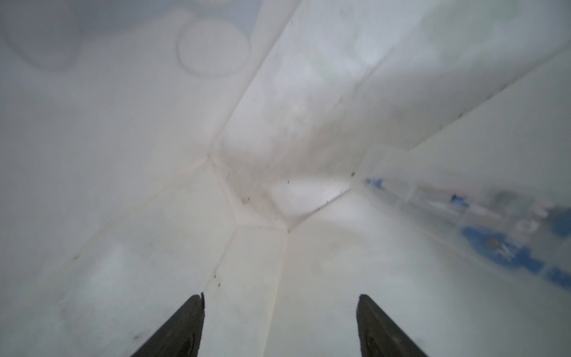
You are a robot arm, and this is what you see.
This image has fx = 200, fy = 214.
camera-nearest of point (473, 15) and point (152, 341): point (152, 341)
estimated depth of point (373, 336) (mm): 76
nearer of point (374, 296) and point (367, 343): point (367, 343)
point (166, 342) depth estimate (mm): 65
depth to point (372, 327) (mm): 77
range point (373, 336) to point (473, 15) (mm): 225
